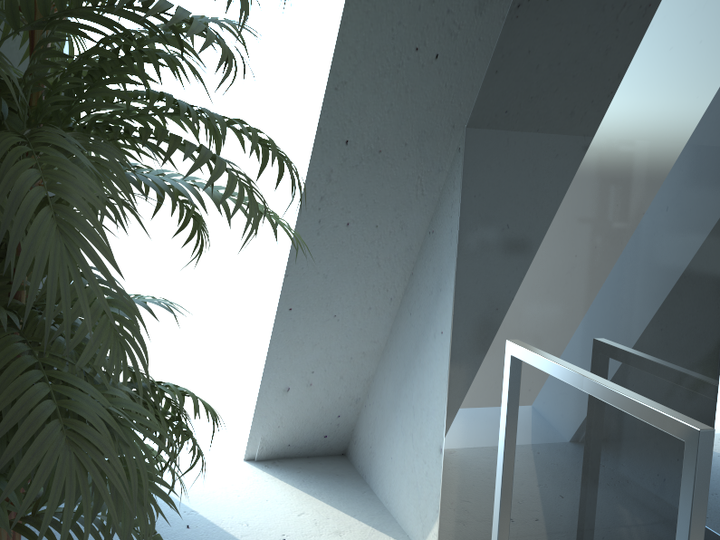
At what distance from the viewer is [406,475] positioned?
9.09ft

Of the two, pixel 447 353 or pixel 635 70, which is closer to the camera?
pixel 635 70

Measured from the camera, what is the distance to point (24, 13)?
1.12 meters

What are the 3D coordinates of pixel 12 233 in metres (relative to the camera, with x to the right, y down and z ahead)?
(-0.35, -0.04, 0.82)

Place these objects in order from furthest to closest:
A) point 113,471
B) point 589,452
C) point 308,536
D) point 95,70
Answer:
point 308,536 → point 589,452 → point 95,70 → point 113,471

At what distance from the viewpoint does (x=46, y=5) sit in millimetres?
1105

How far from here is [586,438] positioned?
5.69 ft

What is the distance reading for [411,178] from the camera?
245 centimetres

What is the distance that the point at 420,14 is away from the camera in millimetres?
2057

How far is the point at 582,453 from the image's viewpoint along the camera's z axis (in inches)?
68.8

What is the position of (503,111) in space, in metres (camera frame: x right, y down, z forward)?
(0.38, -0.42, 2.12)

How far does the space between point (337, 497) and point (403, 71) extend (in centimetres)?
165

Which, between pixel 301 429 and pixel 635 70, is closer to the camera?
pixel 635 70

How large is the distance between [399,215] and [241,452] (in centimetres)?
142

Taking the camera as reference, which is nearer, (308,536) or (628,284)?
(628,284)

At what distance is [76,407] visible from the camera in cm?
93

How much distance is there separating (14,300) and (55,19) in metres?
0.42

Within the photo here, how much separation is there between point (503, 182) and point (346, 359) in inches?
45.0

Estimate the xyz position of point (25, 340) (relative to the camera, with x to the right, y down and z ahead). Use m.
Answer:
(-0.43, 0.09, 1.03)

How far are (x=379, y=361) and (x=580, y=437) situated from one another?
4.50 ft

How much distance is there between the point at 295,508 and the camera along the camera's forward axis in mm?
2910

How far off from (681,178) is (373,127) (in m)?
1.02

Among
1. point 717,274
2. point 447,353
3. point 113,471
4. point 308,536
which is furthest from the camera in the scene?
point 308,536
